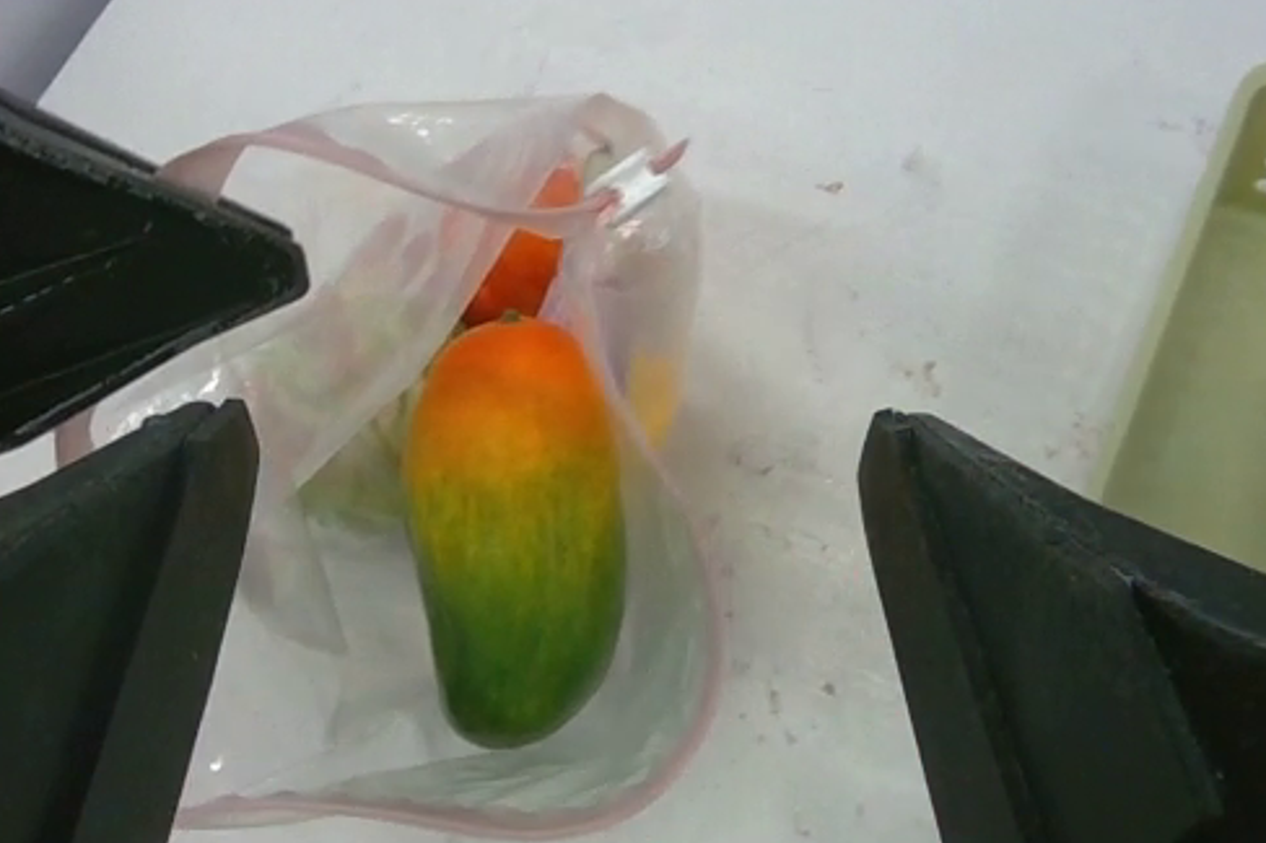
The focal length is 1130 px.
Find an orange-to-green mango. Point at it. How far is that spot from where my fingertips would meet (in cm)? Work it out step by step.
Where the fingertips would meet: pixel (552, 432), depth ≈ 14.9 cm
Orange-to-green mango: pixel (514, 517), depth ≈ 30.2 cm
Ahead = object depth - fingertip depth = 30.2 - 14.9 = 15.3 cm
Right of the fingertips ≈ -1.3 cm
Down from the fingertips ≈ 4.2 cm
Distance = √(ahead² + right² + down²) = √(15.3² + (-1.3)² + 4.2²) = 15.9 cm
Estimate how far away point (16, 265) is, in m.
0.201
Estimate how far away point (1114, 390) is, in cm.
43.5
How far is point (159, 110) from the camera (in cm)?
62.8
